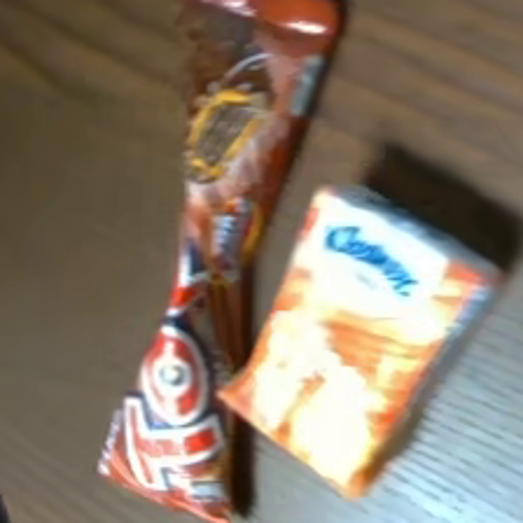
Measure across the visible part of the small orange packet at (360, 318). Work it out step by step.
Real size: about 7.3 cm
Edges: (282, 446), (419, 223)
Size in pixels = sqrt((419 - 282)^2 + (446 - 223)^2) = 262 px
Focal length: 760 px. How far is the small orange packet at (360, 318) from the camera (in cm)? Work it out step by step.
Distance from the camera = focal length * real size / size in pixels = 760 * 7.3 / 262 = 21.2 cm
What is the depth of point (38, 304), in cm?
28.7
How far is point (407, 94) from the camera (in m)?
0.224
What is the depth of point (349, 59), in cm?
23.1
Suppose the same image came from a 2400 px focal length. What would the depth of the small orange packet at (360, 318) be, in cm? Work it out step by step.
Distance from the camera = focal length * real size / size in pixels = 2400 * 7.3 / 262 = 66.9 cm
